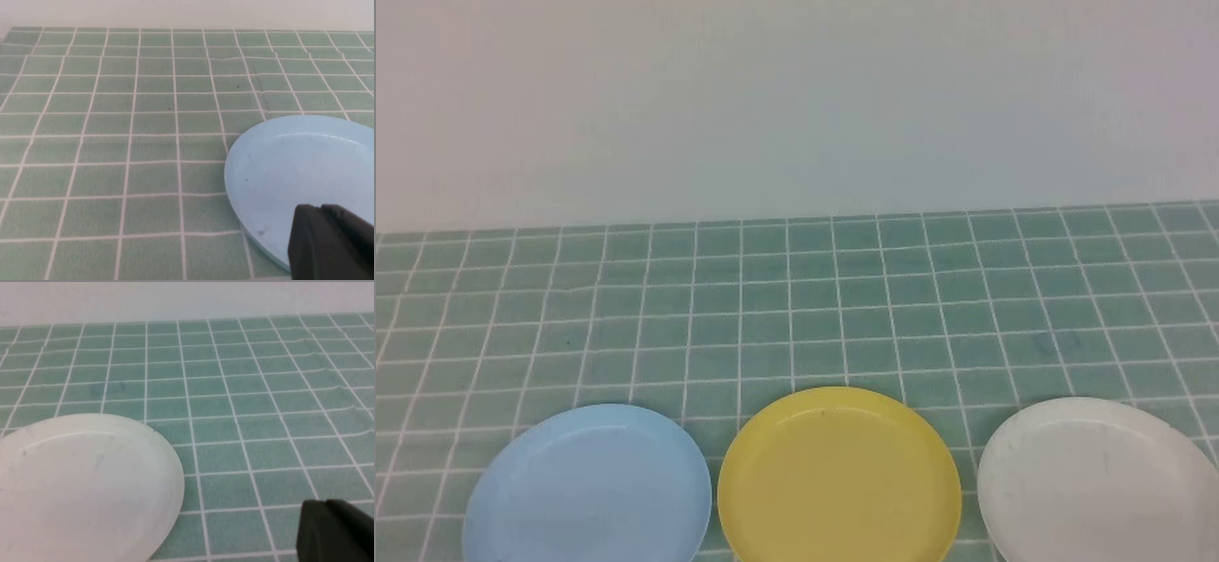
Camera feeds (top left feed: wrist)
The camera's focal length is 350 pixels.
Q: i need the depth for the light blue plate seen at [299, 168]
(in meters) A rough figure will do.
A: 0.33 meters
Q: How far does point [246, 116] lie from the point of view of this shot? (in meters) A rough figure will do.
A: 0.39 meters
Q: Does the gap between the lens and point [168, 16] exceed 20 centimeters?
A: yes
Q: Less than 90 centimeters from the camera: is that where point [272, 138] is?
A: yes
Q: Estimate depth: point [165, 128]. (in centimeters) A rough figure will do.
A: 37 centimeters
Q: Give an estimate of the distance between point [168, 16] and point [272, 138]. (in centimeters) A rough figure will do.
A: 27 centimeters
